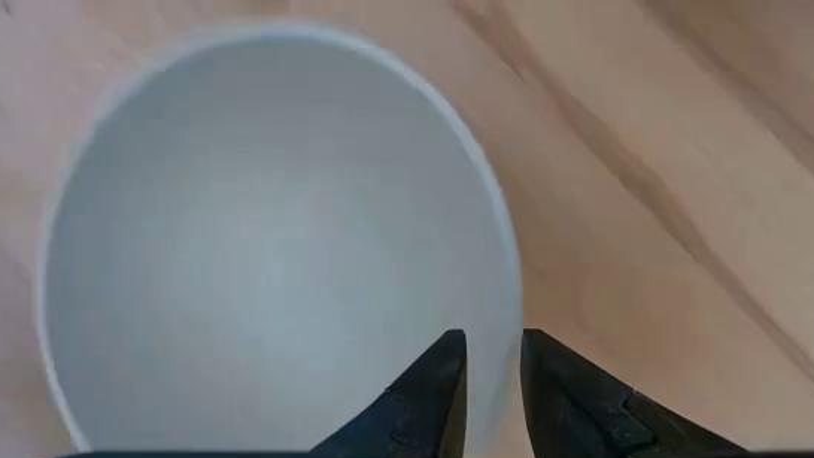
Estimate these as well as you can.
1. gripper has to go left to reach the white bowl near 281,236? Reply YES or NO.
YES.
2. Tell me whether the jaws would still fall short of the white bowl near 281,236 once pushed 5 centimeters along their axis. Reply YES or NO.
YES.
